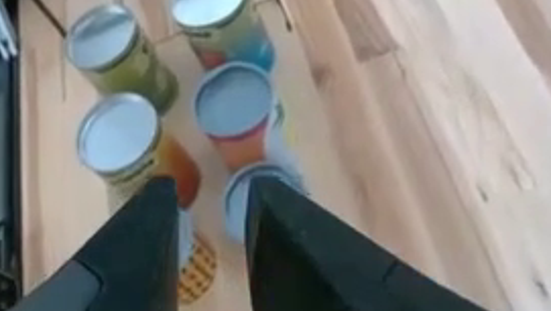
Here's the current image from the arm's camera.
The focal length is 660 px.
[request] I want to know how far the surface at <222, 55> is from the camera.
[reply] 55.5 cm
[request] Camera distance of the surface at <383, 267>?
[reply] 7.8 cm
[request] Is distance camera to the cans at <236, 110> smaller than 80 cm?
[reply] Yes
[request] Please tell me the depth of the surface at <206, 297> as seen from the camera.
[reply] 55.2 cm
